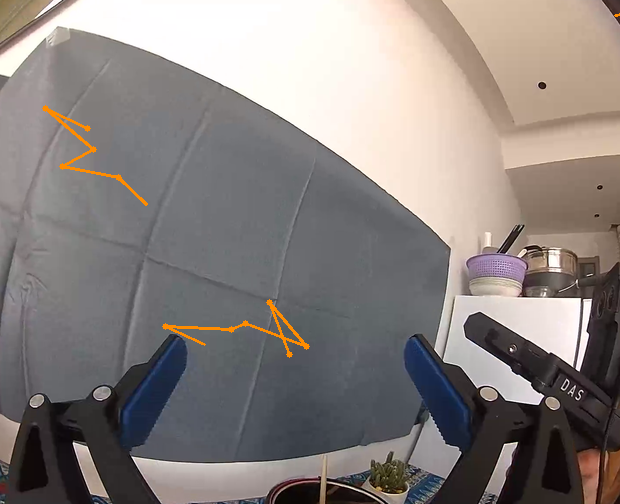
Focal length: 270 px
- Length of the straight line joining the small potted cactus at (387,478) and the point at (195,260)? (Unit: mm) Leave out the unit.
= 422
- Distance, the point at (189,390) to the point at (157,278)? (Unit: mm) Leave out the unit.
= 165
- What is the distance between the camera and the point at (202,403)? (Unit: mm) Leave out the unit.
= 325
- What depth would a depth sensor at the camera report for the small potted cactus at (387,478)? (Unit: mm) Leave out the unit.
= 275
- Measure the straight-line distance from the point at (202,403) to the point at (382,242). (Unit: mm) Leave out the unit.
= 473
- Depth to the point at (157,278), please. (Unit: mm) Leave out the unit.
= 305
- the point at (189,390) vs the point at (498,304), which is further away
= point at (498,304)
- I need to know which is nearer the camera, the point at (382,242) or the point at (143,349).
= point at (143,349)
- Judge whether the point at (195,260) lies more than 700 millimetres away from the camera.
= No
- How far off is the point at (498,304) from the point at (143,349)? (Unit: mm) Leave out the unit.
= 897
